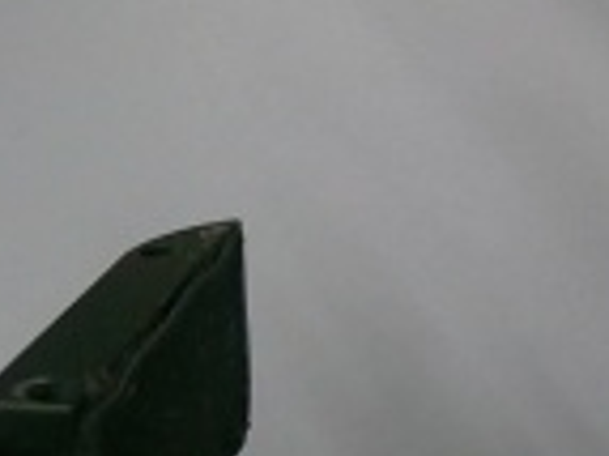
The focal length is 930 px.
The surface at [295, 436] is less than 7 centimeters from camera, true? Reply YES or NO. NO
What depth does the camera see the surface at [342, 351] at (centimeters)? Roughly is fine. 16 centimeters
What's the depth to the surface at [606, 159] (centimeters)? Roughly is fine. 16 centimeters
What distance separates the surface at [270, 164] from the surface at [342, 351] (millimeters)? 40 millimeters
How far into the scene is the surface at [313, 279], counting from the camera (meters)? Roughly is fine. 0.16 meters
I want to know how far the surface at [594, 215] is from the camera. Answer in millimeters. 158 millimeters
